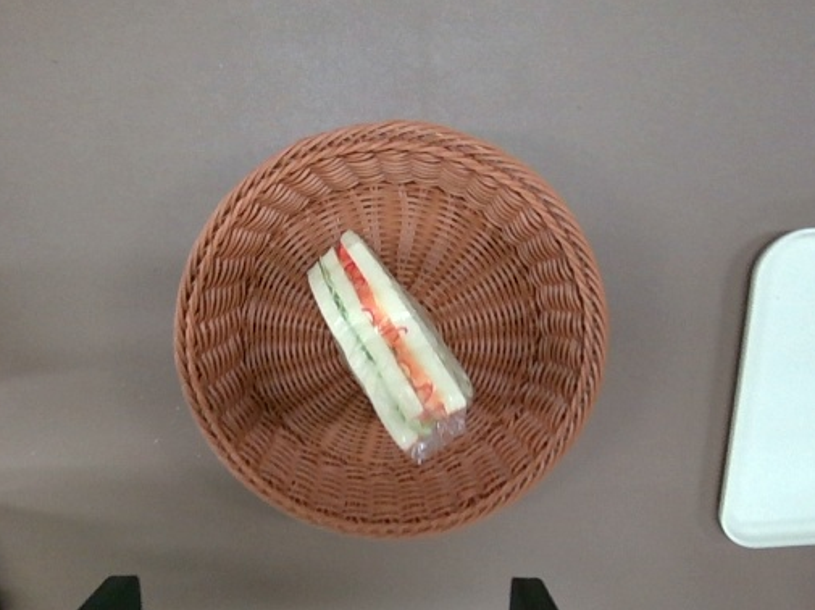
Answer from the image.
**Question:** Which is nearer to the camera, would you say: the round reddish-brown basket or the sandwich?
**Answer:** sandwich

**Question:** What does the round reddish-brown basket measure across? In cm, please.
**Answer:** 28.8

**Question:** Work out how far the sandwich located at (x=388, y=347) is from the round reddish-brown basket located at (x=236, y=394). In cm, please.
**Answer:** 14.1

